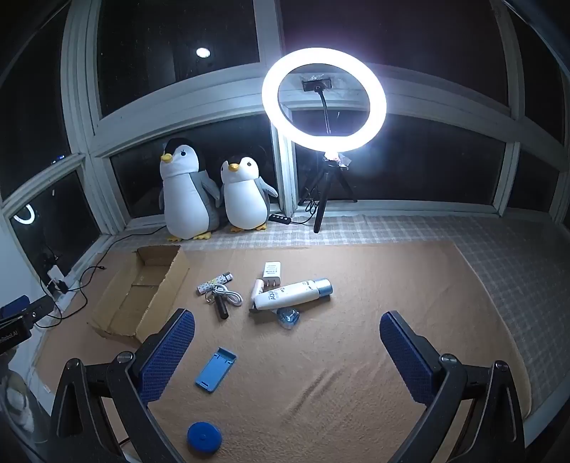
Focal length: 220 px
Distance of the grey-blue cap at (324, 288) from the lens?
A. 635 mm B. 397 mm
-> B
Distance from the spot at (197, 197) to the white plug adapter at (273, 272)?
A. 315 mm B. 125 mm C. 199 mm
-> A
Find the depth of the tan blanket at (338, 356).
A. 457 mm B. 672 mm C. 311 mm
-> C
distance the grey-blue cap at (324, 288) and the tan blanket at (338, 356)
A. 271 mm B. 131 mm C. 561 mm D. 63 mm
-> B
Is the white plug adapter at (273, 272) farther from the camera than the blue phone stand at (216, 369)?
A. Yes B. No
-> A
